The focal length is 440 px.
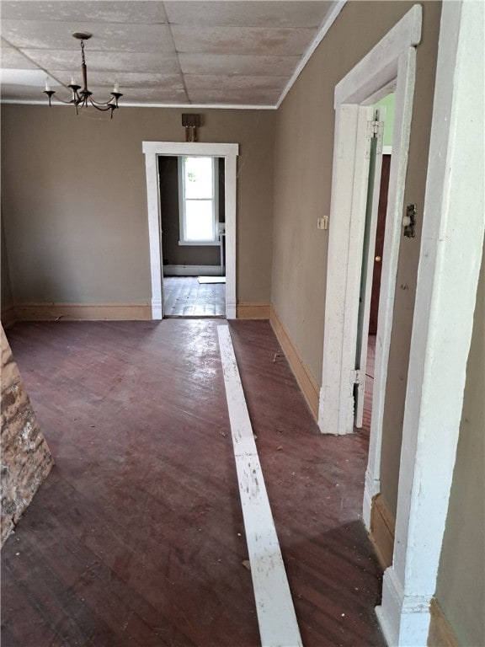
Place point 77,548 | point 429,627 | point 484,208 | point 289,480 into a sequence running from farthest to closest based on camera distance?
point 289,480 > point 77,548 > point 429,627 > point 484,208

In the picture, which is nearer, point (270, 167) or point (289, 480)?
point (289, 480)

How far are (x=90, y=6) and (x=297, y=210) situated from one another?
2222 millimetres

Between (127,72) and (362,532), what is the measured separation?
436 cm

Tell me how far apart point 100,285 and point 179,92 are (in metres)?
2.68

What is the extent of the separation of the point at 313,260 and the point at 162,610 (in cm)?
256

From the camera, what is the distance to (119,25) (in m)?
3.06

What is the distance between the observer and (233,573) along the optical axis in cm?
197

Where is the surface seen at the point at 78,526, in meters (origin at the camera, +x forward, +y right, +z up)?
(2.26, -0.84, -1.04)

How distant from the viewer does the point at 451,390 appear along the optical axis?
4.64ft

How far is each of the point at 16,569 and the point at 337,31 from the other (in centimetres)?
340

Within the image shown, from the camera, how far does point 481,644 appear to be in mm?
1301

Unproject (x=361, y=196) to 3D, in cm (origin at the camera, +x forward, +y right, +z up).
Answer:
(276, 75, 79)

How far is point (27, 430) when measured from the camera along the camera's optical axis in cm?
252

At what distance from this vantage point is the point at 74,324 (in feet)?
19.5

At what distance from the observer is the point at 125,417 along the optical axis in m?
3.41

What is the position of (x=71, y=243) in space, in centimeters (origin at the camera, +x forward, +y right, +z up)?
(596, -230, 108)

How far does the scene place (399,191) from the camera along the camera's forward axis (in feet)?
5.91

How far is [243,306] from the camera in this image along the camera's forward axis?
631 cm

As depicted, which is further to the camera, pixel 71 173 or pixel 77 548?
pixel 71 173

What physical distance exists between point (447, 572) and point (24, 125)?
631 centimetres

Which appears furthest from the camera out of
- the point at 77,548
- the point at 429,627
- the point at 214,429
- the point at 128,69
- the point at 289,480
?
the point at 128,69
